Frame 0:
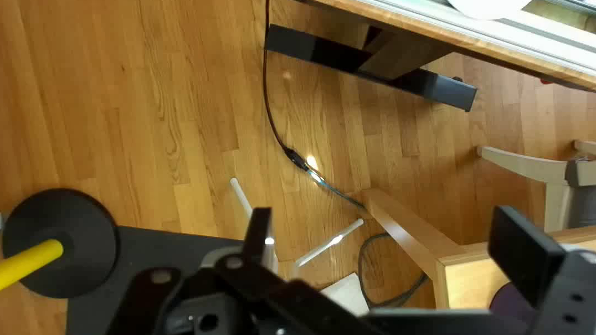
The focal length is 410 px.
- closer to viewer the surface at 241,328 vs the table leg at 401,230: The surface at 241,328
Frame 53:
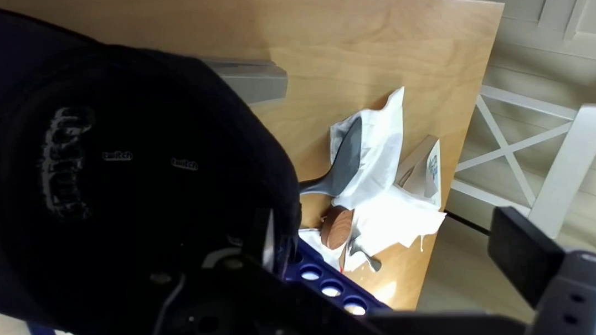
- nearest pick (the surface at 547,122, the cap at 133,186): The cap at 133,186
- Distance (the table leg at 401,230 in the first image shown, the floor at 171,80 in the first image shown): 2.9 ft
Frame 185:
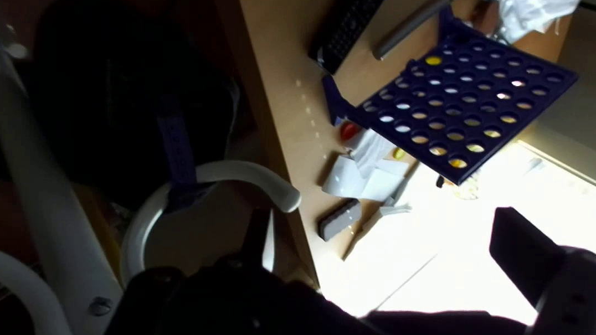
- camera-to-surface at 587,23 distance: 4.9 ft
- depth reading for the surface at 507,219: 0.5 ft
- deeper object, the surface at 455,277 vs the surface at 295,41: The surface at 455,277
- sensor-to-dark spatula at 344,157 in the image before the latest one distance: 1.8 ft
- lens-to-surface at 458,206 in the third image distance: 4.2 ft
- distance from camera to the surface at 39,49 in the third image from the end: 4.3 ft
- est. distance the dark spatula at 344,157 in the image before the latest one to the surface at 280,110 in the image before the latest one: 0.4 ft
